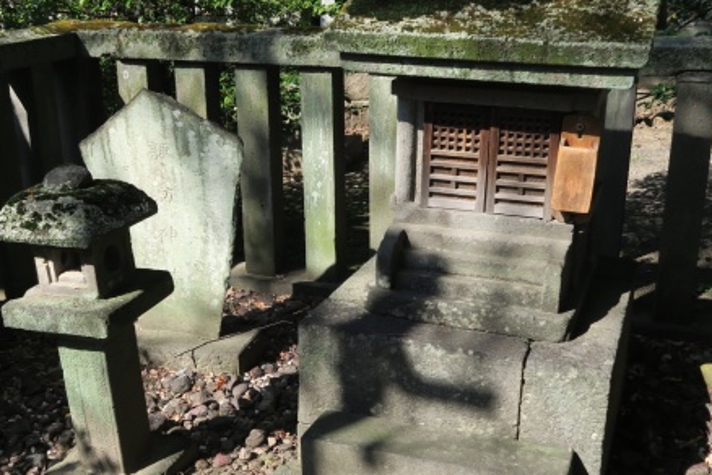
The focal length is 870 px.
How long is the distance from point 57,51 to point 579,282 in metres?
3.21

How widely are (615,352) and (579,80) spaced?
1040 mm

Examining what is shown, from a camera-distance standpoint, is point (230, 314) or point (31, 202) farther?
point (230, 314)

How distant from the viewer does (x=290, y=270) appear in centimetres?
523

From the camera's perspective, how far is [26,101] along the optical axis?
16.0ft

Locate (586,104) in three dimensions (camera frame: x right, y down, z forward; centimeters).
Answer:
(81, -46, 306)

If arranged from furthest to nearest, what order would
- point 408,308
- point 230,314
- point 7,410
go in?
1. point 230,314
2. point 7,410
3. point 408,308

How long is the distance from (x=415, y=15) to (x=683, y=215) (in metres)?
1.97

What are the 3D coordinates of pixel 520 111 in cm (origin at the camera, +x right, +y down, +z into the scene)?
(62, -47, 325)

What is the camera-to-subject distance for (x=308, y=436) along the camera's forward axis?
131 inches

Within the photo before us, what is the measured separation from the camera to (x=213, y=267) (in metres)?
4.46

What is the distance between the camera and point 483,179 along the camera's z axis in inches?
133

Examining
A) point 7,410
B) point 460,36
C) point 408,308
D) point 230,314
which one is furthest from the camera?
point 230,314

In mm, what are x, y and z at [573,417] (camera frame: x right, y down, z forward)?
(803, 665, 3171)

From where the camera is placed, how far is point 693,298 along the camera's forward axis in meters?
4.43

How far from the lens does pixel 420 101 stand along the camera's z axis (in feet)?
11.1

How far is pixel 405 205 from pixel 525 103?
673 millimetres

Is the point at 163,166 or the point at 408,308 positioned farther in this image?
the point at 163,166

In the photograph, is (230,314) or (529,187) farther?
(230,314)

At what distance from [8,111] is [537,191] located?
9.77ft

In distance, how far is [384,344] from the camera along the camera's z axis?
3359 millimetres

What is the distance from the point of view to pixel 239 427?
13.1 feet

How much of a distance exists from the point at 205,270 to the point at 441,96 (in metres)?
1.78
